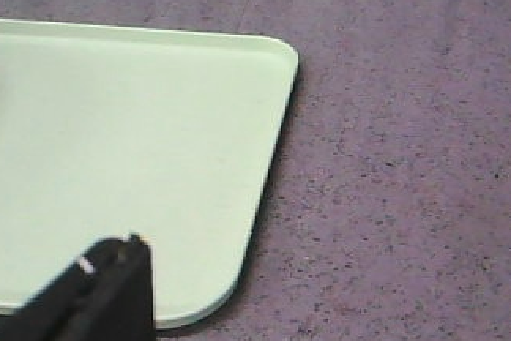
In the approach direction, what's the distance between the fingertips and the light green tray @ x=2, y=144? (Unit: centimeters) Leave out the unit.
33.5
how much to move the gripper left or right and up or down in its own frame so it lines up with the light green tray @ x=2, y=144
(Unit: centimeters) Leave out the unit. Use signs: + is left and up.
[20.5, -13.7]
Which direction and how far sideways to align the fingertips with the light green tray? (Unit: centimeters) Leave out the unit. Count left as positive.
20.5
